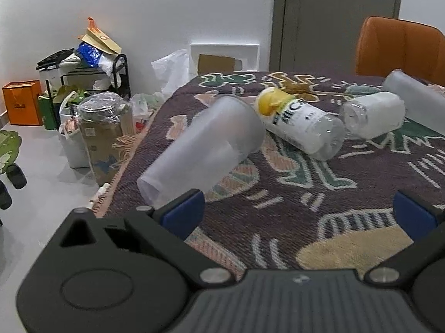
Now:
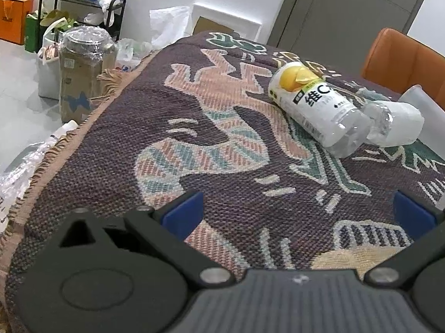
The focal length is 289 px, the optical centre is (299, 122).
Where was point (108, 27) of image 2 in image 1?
[117, 88]
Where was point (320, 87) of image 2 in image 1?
[292, 105]
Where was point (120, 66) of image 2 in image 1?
[139, 121]
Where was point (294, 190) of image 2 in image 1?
[281, 199]
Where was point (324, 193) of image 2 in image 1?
[309, 195]
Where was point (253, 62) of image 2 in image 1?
[242, 93]
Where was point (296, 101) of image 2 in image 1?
[275, 122]
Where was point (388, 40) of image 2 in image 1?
[372, 29]
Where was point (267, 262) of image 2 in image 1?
[257, 260]
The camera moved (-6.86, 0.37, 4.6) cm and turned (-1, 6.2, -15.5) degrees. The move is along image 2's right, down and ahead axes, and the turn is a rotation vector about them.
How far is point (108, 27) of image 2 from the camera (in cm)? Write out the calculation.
Match in image 1: (117, 88)
Lens distortion: too large to triangulate
Depth: about 138.0 cm
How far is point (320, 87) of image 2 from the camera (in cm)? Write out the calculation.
Match in image 1: (292, 105)
Lens distortion: small
Corrected for the turn = (292, 105) rotated by (1, -6.2, 15.5) degrees = (266, 94)
Parallax in x = 266 - 320 = -54 px
Pixels from centre = 266 - 299 = -33 px
Depth = (focal length * move right - pixels from centre * move ahead) / parallax = (289 * (-6.86) - (-33) * 4.6) / (-54) = (-1982.54 - (-151.8)) / (-54) = -1830.74 / (-54) = 33.9 cm
